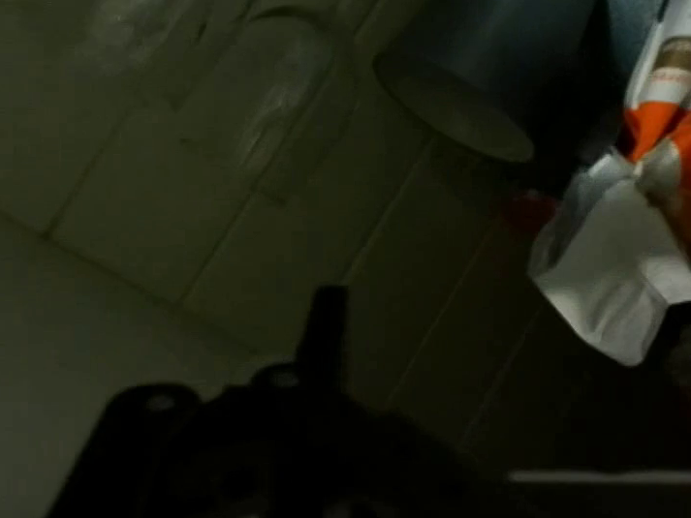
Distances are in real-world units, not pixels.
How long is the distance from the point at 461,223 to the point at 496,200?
0.030 metres

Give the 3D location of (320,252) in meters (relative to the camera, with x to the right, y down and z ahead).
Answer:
(-0.016, -0.005, 0.461)

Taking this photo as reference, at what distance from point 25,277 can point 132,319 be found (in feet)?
0.190

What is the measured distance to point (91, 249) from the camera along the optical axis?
1.339ft

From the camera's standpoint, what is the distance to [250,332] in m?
0.459

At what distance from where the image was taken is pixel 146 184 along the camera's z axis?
0.408 meters

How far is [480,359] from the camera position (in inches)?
21.39

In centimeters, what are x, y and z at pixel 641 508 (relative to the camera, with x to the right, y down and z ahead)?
(3.8, 3.2, 8.9)

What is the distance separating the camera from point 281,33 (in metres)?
0.401

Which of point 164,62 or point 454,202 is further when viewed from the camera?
point 454,202

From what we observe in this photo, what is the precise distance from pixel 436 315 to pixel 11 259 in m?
0.279

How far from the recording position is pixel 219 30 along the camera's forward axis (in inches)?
15.20

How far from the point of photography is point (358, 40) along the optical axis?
0.419 metres

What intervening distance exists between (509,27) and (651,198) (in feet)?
0.447

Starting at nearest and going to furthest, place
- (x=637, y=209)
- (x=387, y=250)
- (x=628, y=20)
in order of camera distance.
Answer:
(x=637, y=209) < (x=628, y=20) < (x=387, y=250)

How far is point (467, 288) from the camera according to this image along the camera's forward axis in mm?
518

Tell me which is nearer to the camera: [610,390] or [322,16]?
[322,16]

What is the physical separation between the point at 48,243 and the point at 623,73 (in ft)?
1.112

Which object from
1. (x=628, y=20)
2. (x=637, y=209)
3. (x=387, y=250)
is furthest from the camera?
(x=387, y=250)

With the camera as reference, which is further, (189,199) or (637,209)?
(189,199)

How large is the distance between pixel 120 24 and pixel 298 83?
3.97 inches

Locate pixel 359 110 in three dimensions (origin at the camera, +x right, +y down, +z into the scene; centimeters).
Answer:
(0.9, -9.2, 43.8)

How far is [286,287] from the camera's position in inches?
18.09
